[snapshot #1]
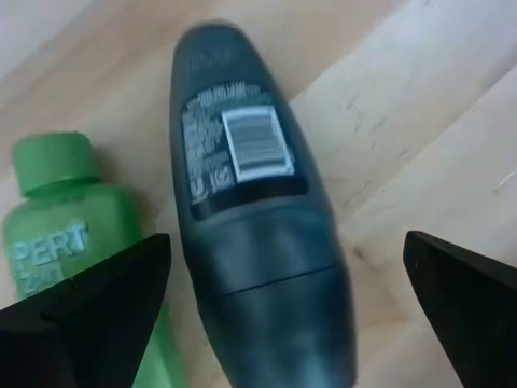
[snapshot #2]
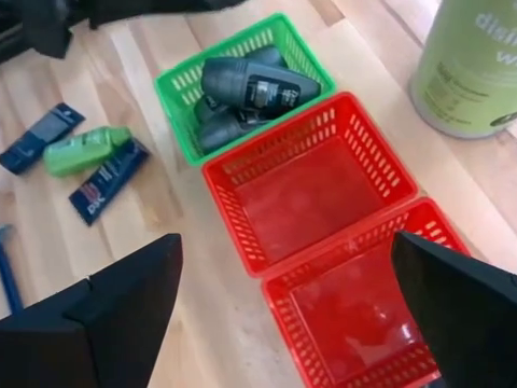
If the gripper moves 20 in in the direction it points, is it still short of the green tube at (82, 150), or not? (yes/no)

No

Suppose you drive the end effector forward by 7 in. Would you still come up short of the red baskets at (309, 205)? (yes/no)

Yes

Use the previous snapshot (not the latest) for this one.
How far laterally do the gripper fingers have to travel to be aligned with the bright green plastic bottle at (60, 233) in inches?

left: 2.6

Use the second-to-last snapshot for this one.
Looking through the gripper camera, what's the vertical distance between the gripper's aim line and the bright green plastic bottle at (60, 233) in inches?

up: 0.4

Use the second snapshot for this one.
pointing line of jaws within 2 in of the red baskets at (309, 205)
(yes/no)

No

